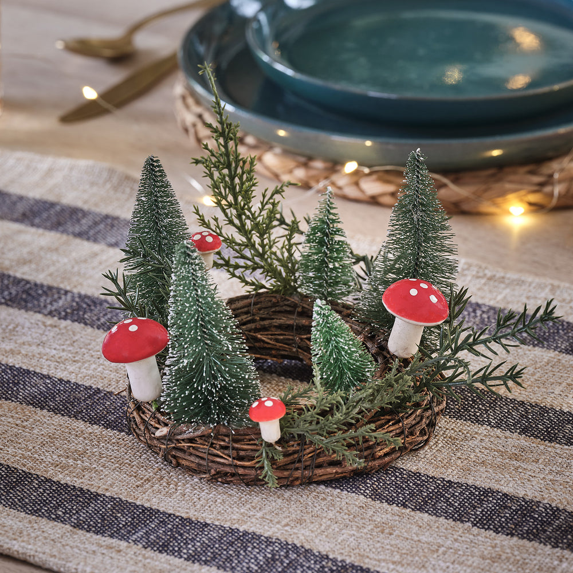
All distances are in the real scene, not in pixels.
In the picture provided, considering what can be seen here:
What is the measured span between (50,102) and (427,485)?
45.8 inches

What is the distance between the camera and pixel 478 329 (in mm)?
789

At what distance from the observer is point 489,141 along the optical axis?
931 mm

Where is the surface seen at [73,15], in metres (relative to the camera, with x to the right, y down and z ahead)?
(-0.59, -0.75, 1.86)

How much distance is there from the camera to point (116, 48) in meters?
1.55

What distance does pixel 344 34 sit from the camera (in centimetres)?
123

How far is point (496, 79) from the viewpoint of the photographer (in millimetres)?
1073

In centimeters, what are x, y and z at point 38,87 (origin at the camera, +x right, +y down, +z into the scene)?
(-54, -43, 145)

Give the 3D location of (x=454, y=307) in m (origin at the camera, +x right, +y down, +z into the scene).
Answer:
(0.15, 0.02, 0.62)

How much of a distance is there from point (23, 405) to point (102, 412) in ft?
0.27

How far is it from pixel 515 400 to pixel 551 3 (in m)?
0.91

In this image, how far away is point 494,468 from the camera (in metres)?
0.60

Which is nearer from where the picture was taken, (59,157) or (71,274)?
(71,274)

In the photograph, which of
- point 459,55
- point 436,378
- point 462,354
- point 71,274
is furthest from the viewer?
point 459,55

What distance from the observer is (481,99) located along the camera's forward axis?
94cm

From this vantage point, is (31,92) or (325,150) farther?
(31,92)

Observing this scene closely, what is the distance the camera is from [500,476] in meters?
0.59

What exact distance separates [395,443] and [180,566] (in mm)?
192

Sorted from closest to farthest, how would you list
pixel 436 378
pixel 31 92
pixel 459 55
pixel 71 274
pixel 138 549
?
pixel 138 549 → pixel 436 378 → pixel 71 274 → pixel 459 55 → pixel 31 92

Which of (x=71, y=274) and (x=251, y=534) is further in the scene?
(x=71, y=274)

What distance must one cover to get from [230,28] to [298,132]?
483 mm

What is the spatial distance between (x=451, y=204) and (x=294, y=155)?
0.82ft

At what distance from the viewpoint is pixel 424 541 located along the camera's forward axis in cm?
53
